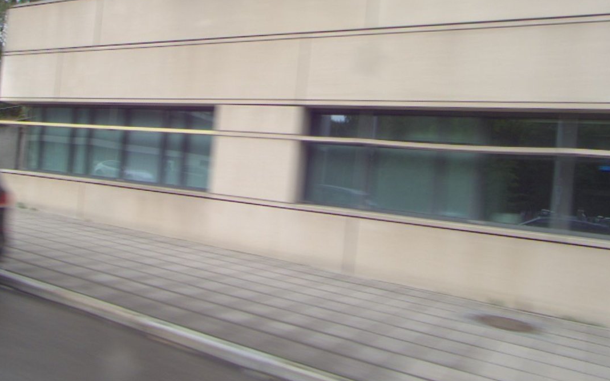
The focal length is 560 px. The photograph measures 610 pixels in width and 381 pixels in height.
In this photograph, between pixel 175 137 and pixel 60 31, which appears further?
pixel 60 31

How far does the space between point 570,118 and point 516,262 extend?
2.13 meters

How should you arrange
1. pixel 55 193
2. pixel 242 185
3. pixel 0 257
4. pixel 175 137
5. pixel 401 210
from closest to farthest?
pixel 0 257, pixel 401 210, pixel 242 185, pixel 175 137, pixel 55 193

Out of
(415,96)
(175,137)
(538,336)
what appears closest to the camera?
(538,336)

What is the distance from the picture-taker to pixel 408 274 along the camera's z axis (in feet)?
30.3

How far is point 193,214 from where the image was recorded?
1110 centimetres

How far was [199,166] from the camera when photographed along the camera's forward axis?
11.9 m

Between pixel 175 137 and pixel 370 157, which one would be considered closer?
pixel 370 157

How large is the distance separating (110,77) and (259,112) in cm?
405

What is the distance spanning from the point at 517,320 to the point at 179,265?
5021mm

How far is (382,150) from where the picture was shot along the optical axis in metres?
9.58

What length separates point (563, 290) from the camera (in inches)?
329

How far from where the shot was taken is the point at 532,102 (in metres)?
8.59

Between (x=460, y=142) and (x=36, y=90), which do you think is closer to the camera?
(x=460, y=142)

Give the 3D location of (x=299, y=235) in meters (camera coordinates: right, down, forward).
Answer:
(-0.11, 0.76, 10.11)

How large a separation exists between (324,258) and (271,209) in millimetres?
1343

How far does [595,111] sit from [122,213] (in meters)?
8.86

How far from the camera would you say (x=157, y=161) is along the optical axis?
12507 millimetres

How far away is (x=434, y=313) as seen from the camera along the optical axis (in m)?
7.85

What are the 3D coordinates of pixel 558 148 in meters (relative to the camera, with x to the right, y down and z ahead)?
(3.75, -0.62, 8.97)

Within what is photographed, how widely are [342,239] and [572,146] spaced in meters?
3.70

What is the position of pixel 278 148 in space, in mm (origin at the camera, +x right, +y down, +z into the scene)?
(-498, -753, 10341)

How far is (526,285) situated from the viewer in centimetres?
854
